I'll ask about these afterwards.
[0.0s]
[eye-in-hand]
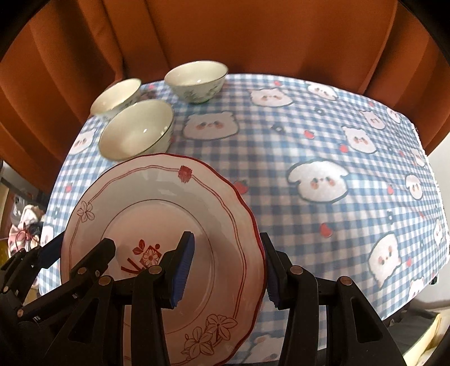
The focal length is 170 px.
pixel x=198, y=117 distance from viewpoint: 31.8 centimetres
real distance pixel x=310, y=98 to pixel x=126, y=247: 47.7 centimetres
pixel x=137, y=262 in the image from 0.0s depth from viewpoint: 12.7 centimetres
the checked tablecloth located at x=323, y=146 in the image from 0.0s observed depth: 28.4 centimetres
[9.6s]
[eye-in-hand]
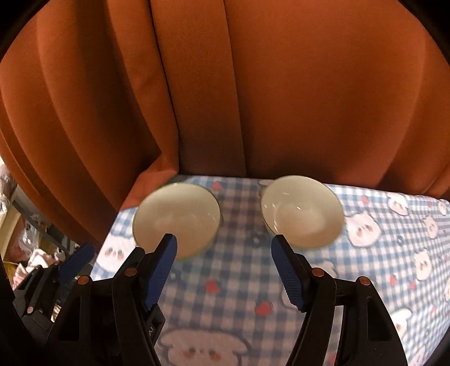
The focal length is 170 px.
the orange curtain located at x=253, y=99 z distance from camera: 22.5 centimetres
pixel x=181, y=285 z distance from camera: 22.9 centimetres
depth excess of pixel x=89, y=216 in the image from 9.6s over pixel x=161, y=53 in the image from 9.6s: 30.9 centimetres
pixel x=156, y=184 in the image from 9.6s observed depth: 31.2 centimetres
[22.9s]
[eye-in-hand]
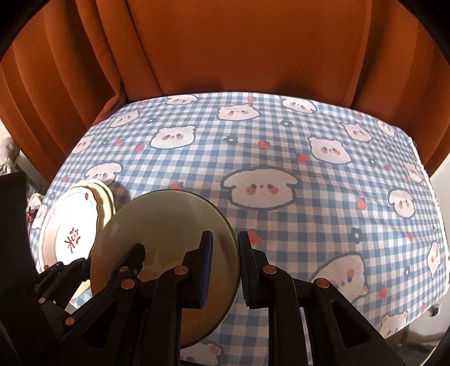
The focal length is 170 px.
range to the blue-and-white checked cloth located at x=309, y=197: 25.5 centimetres
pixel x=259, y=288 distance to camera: 6.8 centimetres
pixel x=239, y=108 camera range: 40.7 centimetres
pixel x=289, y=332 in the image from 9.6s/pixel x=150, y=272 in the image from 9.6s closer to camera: Pixel x=150, y=272 in the image from 9.6s
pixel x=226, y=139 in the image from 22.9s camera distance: 33.8 centimetres
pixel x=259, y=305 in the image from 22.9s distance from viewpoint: 6.3 centimetres
